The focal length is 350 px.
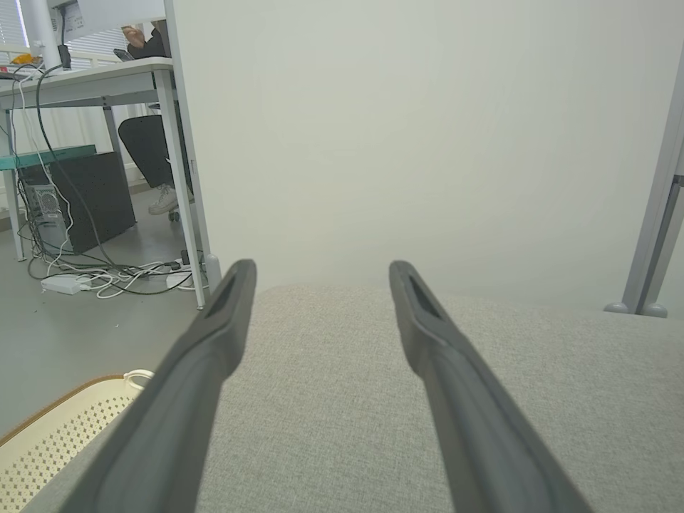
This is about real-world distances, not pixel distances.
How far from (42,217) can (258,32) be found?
1559mm

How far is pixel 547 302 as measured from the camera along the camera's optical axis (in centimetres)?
70.7

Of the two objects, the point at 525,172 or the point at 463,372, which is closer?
the point at 463,372

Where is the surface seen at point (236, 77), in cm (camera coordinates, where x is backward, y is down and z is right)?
(-75.5, -40.2, -23.3)

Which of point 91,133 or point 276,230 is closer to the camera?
point 276,230

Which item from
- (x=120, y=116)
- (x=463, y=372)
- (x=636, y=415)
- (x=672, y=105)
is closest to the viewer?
(x=463, y=372)

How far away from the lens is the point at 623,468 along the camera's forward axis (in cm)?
22.9

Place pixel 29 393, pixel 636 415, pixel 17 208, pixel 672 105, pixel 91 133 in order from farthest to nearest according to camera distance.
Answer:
pixel 91 133
pixel 17 208
pixel 29 393
pixel 672 105
pixel 636 415

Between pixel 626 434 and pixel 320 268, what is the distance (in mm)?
670

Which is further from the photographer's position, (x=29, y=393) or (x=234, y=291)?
(x=29, y=393)

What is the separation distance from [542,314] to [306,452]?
0.325 meters

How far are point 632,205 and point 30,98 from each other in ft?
5.979

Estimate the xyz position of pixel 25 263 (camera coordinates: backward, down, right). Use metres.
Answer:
(-1.600, 0.034, -1.528)

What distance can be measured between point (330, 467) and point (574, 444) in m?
0.174

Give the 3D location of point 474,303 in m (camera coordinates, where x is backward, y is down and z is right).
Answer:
(-0.460, 0.062, 0.175)

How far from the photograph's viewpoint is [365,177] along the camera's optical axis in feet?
2.434

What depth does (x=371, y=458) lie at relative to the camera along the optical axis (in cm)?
25.0

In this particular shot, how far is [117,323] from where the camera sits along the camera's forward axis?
1102mm

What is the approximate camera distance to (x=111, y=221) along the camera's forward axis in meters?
1.824

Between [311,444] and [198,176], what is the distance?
79.7 centimetres

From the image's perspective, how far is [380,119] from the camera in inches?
27.10

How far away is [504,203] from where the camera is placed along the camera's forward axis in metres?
0.669

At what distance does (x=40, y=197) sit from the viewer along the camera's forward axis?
1.541 meters
